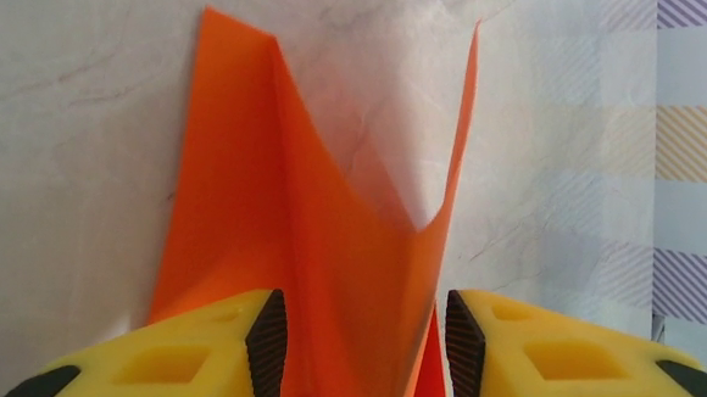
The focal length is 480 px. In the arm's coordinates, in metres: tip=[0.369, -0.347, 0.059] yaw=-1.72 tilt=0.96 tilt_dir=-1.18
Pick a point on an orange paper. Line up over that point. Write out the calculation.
Orange paper: pixel (268, 216)
Going straight down, the gripper lands at: (247, 277)
Offset right in the image ≈ 0.007 m
Offset up in the image ≈ 0.014 m
Image right, in the arm's axes = (cos(yaw), sin(yaw)) = (cos(-1.72), sin(-1.72)) = (-0.149, -0.989)
Image up, in the arm's axes = (-sin(yaw), cos(yaw)) = (0.989, -0.149)
Move = offset right × image right + offset up × image up = 0.007 × (-0.149, -0.989) + 0.014 × (0.989, -0.149) = (0.013, -0.009) m
New position = tip + move = (0.369, -0.347) + (0.013, -0.009) = (0.382, -0.356) m
Length of the move = √(0.013² + (-0.009)²) = 0.016 m
Lined up before the move (within 0.02 m)? 0.016 < 0.02, so yes
